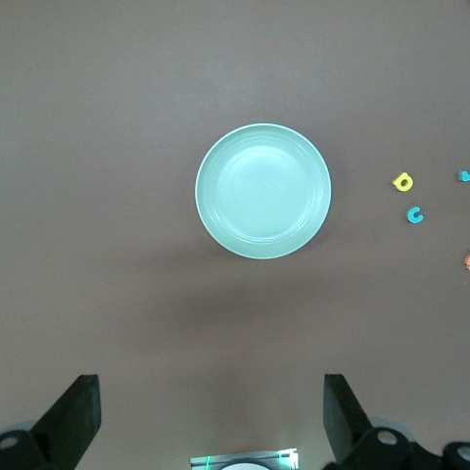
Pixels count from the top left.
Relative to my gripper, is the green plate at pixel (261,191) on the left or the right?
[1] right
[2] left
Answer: [1]
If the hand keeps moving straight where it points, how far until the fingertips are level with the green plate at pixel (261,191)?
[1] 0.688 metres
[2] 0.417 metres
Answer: [2]
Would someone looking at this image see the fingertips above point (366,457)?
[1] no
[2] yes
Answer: [2]
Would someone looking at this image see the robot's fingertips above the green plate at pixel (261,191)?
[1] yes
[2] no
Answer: [2]
